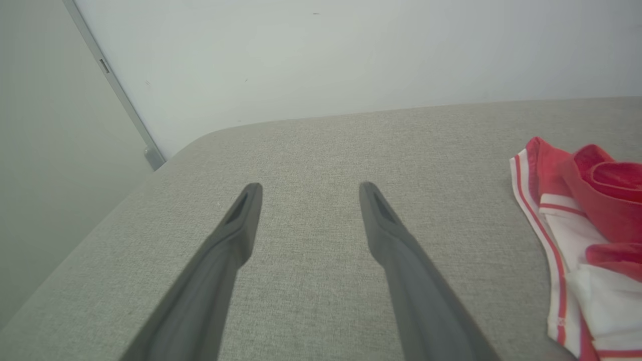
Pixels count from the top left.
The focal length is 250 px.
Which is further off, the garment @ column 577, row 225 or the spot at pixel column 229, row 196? the spot at pixel column 229, row 196
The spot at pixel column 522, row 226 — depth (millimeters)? 195 millimeters
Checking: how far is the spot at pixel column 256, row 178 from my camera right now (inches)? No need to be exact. 12 inches
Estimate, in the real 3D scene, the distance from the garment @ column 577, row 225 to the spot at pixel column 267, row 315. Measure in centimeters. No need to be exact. 25 centimeters
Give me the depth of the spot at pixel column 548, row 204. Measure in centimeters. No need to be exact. 19 centimeters
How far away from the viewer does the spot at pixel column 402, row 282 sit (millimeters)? 67 millimeters
